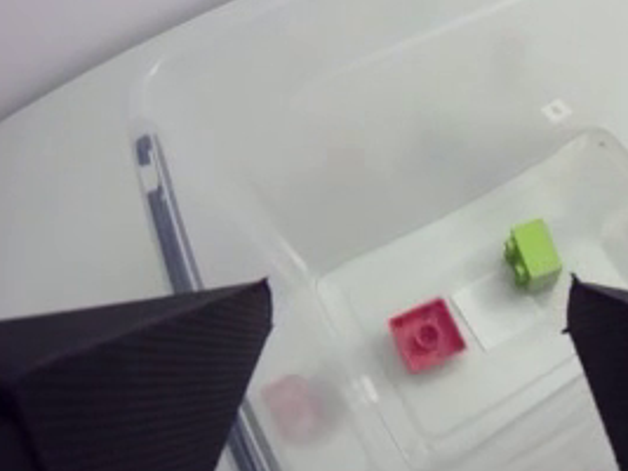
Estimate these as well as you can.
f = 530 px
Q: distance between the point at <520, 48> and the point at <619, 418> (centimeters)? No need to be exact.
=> About 21 cm.
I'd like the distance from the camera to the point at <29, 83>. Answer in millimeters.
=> Roughly 475 mm from the viewpoint.
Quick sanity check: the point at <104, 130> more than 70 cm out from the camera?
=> no
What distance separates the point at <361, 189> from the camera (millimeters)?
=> Roughly 278 mm.
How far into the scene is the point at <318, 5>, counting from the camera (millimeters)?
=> Approximately 191 mm.
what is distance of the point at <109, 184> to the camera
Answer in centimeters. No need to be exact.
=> I'd say 40 cm.
